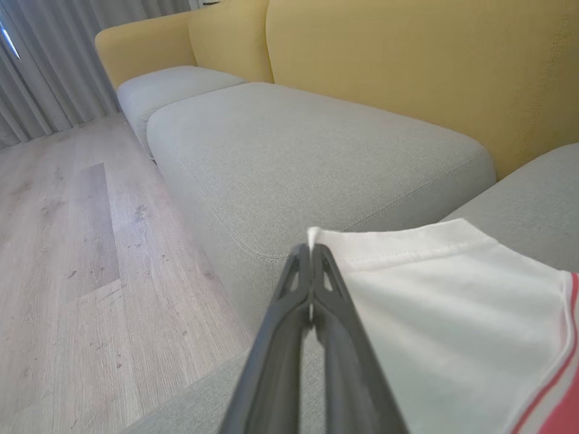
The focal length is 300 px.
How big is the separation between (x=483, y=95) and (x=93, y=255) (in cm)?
125.9

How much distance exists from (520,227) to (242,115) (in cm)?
72.8

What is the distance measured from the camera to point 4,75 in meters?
2.441

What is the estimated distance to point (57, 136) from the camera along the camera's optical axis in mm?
2611

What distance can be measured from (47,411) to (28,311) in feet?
1.317

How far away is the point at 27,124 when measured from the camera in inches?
104.06

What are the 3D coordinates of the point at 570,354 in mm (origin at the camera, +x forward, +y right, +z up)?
(181, 196, -96)

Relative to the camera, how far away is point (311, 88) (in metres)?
1.120

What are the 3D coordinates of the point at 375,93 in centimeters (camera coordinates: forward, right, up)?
(83.7, 24.5, 35.2)

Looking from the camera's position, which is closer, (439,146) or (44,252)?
(439,146)

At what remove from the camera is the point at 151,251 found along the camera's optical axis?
103.9 cm

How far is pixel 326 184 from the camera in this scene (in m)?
0.493

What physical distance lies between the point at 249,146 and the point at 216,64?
4.894 feet

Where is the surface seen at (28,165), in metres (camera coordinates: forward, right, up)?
(2.085, -1.796, 0.355)

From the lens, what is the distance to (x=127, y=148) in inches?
77.93

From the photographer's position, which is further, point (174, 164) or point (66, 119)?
point (66, 119)

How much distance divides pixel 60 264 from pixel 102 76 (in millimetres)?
2396

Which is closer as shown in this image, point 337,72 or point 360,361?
point 360,361

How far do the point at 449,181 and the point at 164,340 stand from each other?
28.72 inches

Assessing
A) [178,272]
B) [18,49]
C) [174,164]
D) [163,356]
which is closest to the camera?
[163,356]

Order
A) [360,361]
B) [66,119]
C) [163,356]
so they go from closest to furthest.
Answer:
[360,361], [163,356], [66,119]

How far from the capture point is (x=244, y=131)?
73.8 centimetres

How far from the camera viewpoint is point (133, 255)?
103.5 cm
